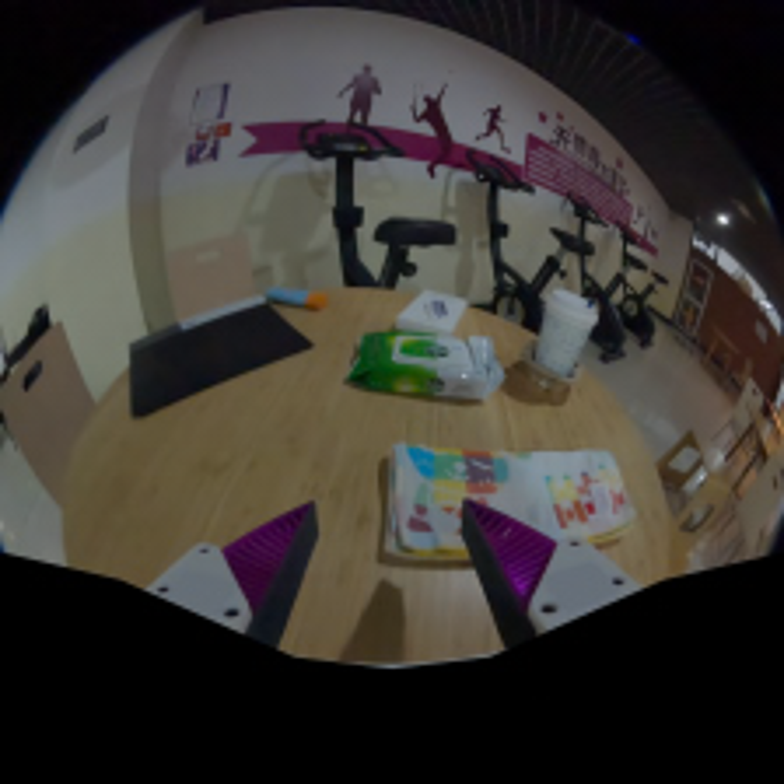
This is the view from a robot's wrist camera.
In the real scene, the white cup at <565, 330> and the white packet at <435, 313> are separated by 26.5 centimeters, point to point.
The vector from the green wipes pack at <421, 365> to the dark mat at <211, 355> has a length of 33.9 centimeters.
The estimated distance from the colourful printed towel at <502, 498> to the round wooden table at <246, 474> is 26.4 centimeters.
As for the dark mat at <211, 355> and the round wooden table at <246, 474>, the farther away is the dark mat.
